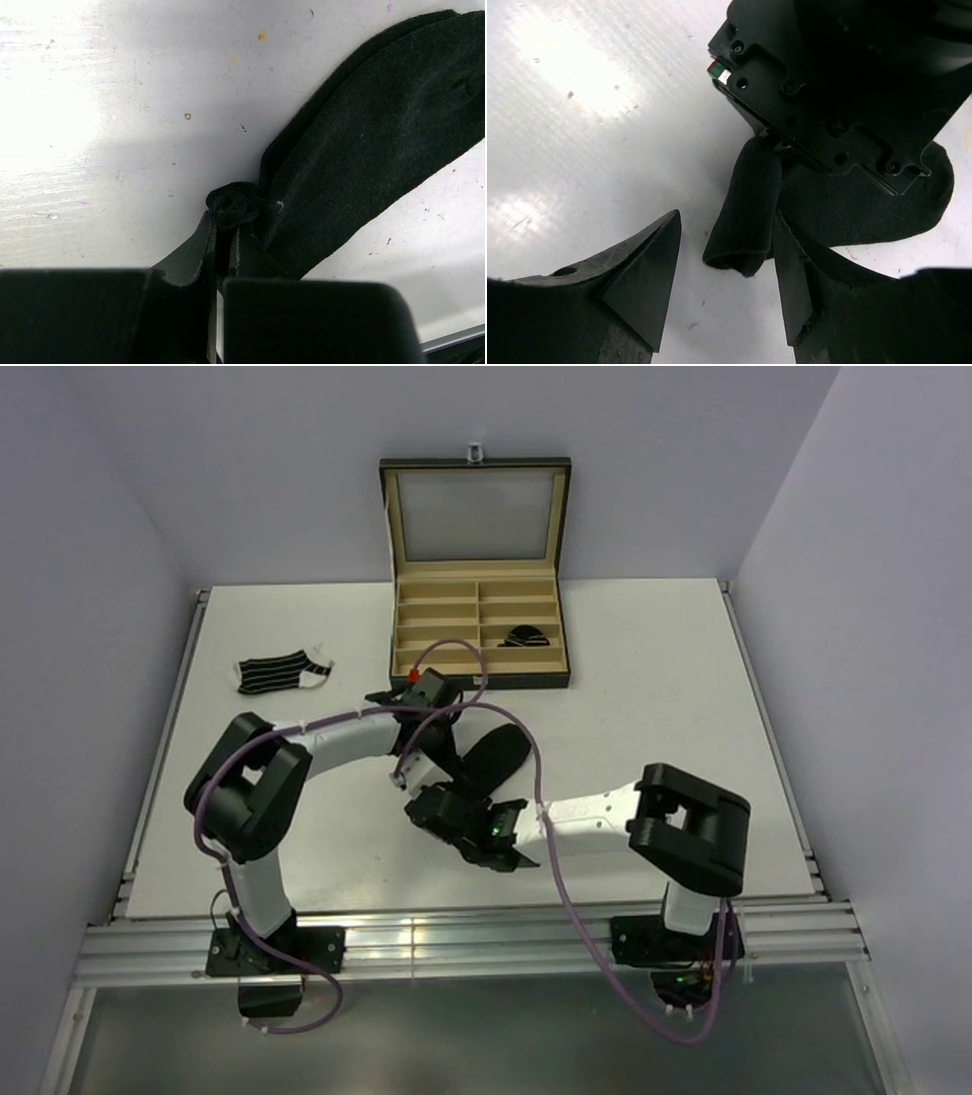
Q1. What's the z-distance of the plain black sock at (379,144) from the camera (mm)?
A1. 157 millimeters

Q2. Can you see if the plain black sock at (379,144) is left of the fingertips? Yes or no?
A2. no

